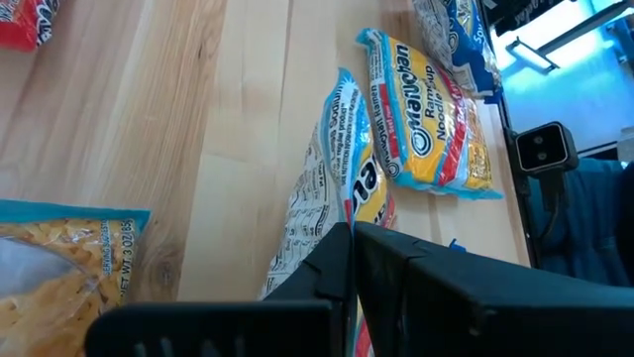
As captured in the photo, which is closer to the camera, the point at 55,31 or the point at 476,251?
the point at 55,31

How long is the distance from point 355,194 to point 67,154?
0.12 meters

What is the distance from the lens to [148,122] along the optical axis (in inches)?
6.21

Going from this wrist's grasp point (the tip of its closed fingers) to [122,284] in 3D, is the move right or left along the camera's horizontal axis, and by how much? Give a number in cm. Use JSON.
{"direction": "left", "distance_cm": 8.3}

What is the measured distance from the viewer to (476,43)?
0.843 feet

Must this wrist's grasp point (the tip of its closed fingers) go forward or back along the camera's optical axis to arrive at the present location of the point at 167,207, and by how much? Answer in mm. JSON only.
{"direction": "forward", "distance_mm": 42}

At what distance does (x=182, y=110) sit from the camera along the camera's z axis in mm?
170

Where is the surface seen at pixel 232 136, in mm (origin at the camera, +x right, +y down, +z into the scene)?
(-50, -26, 181)

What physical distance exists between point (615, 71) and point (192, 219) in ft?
13.43

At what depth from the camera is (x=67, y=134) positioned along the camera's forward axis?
0.14m

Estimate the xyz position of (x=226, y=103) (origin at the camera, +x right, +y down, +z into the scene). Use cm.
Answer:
(-5.4, -4.5, 18.5)

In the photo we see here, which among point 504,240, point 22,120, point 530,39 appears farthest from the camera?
point 530,39

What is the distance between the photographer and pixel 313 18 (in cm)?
24.8

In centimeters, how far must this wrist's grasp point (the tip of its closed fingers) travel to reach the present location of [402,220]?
13.6

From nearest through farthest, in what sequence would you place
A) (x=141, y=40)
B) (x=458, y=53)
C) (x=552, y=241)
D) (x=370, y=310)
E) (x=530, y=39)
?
(x=370, y=310) < (x=141, y=40) < (x=458, y=53) < (x=552, y=241) < (x=530, y=39)

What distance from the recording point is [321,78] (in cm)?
23.3

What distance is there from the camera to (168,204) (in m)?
0.15

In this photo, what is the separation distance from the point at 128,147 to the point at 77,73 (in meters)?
0.04

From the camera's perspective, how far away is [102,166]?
0.14 metres

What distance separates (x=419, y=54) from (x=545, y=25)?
3.30m

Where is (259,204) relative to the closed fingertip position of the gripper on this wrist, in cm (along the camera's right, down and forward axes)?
(-4.4, -0.6, 6.8)

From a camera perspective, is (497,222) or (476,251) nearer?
(476,251)

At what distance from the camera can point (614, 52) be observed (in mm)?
2972

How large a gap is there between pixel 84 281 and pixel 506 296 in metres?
0.12

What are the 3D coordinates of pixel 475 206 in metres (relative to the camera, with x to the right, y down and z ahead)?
(0.141, 0.023, 0.292)

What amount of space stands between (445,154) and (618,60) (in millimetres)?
4050

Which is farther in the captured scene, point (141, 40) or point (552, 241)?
point (552, 241)
